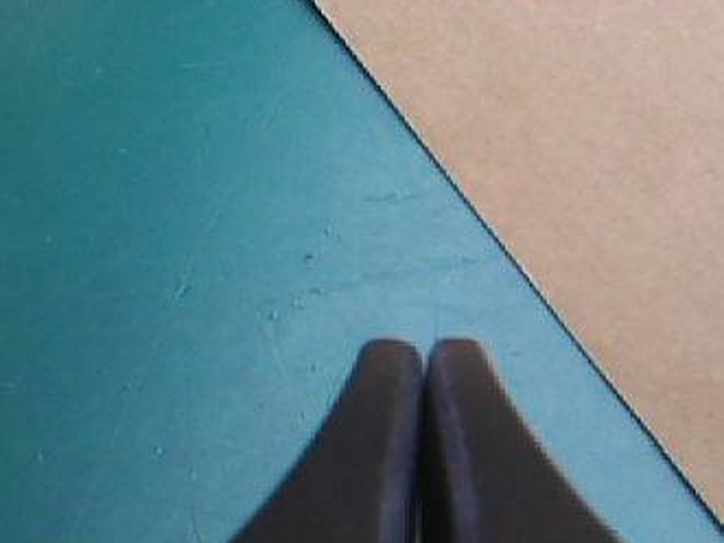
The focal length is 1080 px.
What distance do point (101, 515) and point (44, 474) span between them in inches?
0.58

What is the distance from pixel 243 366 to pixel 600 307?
7.8cm

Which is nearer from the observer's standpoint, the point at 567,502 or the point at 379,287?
the point at 567,502

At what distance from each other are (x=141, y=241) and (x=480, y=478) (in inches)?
6.58

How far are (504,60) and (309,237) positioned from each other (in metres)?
0.06

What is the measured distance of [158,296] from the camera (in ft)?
0.79

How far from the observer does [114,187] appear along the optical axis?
0.25 metres

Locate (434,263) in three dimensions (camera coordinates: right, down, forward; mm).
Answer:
(16, -2, 242)

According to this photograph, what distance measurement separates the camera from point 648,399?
23.1 cm

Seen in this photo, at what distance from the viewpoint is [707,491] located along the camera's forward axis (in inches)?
8.86

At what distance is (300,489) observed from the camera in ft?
0.29

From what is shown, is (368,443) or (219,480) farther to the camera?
(219,480)

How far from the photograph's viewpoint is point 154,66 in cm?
25.9

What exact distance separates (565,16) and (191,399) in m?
0.13

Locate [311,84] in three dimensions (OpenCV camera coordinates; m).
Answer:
(-0.012, -0.045, 0.256)

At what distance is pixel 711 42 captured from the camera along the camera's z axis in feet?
0.84

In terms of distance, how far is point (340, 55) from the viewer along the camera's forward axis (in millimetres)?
258

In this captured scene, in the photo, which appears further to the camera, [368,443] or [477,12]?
[477,12]

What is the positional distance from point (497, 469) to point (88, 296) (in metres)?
0.17

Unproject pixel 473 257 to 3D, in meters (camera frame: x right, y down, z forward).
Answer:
(0.025, -0.003, 0.242)

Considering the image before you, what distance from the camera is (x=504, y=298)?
239mm
